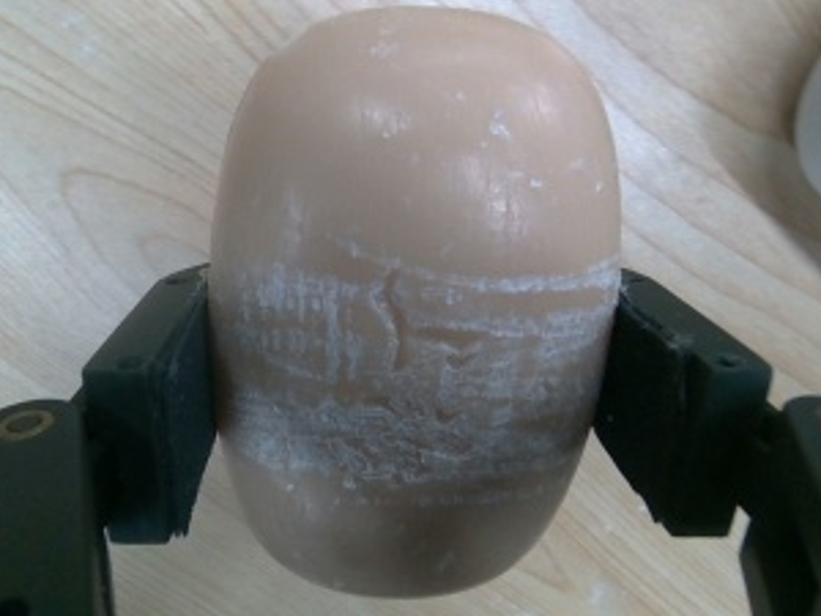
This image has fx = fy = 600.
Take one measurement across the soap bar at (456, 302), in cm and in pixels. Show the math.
Actual size: about 5.5 cm
Endpoints: (209, 302), (617, 302)
Apparent size = 617 - 209 = 408 px
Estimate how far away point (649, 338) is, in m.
0.08
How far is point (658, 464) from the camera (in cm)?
7.7
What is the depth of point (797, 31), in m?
0.13
